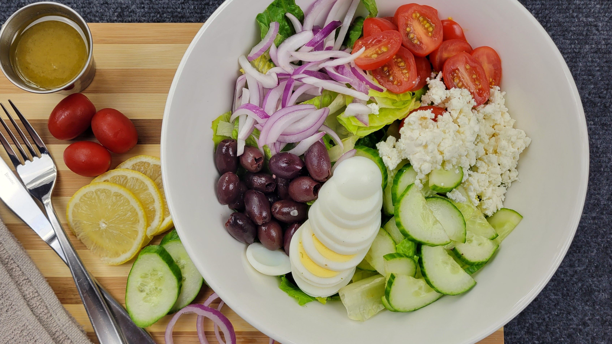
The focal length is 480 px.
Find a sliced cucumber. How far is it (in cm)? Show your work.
Pixel: (185, 270)
Edges: (172, 229), (190, 302)
Size in the image = √((190 - 172)² + (302 - 229)²) = 75 px
True size ≈ 4.9 cm
Depth = focal length · true size / size in the image = 480 · 4.9 / 75 = 31.4 cm
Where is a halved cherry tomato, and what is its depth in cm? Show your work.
Pixel: (467, 76)
Edges: (448, 59), (488, 97)
Size in the image = √((488 - 448)² + (97 - 59)²) = 55 px
True size ≈ 3.3 cm
Depth = focal length · true size / size in the image = 480 · 3.3 / 55 = 28.8 cm
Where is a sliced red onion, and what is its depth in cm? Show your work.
Pixel: (335, 87)
Edges: (302, 78), (369, 98)
Size in the image = √((369 - 302)² + (98 - 78)²) = 70 px
True size ≈ 4.1 cm
Depth = focal length · true size / size in the image = 480 · 4.1 / 70 = 28.1 cm
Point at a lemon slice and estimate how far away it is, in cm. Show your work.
Pixel: (107, 221)
Edges: (79, 190), (137, 252)
Size in the image = √((137 - 79)² + (252 - 190)²) = 85 px
True size ≈ 5.7 cm
Depth = focal length · true size / size in the image = 480 · 5.7 / 85 = 32.2 cm
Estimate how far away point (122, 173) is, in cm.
32.2
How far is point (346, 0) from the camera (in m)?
0.29
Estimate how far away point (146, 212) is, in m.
0.32
